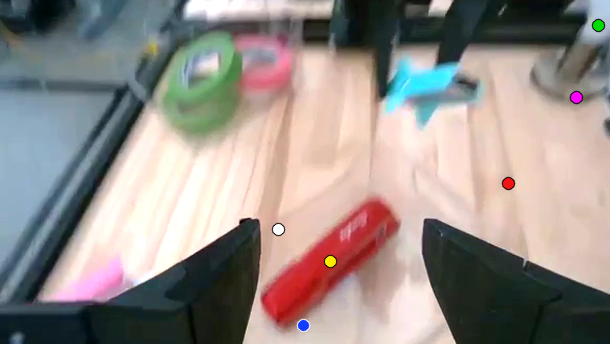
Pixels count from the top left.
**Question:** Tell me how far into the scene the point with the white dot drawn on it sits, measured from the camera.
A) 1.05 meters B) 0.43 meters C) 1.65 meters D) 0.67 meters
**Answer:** B

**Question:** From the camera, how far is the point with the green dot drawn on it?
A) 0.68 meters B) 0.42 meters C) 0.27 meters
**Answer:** B

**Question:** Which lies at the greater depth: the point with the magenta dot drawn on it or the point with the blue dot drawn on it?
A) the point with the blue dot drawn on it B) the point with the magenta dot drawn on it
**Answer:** B

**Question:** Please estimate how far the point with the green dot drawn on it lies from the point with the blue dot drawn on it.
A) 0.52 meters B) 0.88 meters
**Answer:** A

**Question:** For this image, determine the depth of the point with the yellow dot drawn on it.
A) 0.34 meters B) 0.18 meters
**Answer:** A

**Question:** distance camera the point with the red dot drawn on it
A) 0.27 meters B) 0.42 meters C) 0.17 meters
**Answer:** B

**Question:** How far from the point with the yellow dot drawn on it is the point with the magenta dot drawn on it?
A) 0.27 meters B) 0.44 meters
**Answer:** B

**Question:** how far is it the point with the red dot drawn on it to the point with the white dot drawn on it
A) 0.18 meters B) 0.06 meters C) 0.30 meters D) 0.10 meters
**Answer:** C

